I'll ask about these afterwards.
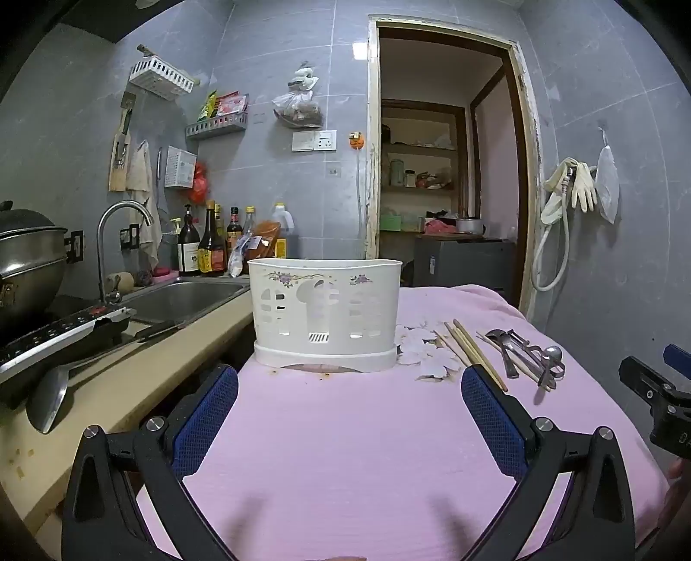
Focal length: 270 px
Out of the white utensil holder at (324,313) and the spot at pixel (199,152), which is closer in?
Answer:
the white utensil holder at (324,313)
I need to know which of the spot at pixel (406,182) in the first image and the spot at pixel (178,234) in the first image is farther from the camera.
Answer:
the spot at pixel (406,182) in the first image
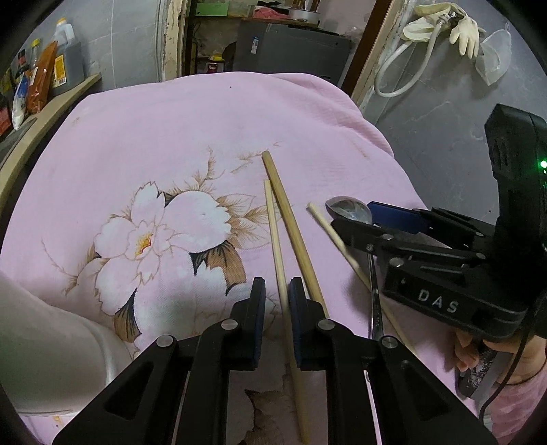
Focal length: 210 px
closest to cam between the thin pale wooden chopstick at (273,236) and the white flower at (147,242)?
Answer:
the white flower
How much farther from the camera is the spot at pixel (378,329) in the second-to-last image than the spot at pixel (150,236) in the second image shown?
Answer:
18.8 cm
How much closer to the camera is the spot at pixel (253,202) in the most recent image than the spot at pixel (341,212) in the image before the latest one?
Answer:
79.9 cm
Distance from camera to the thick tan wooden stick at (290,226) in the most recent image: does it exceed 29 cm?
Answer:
nope
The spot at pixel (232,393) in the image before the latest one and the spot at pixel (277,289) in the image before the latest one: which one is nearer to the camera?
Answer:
the spot at pixel (232,393) in the image before the latest one
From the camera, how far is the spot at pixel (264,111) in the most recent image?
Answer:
22.2 cm
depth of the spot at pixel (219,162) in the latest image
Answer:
16.5 cm
